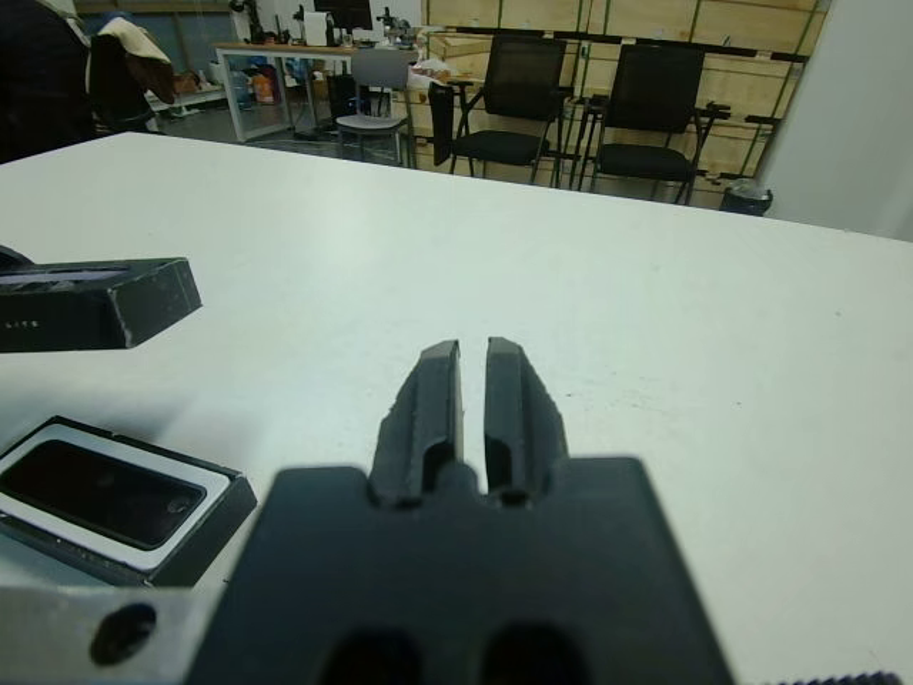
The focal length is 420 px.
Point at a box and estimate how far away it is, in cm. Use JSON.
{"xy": [214, 504], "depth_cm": 16.4}
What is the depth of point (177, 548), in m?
0.150
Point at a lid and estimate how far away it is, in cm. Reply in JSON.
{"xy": [93, 301], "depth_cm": 13.5}
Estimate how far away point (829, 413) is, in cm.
25.1
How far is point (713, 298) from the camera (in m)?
0.353
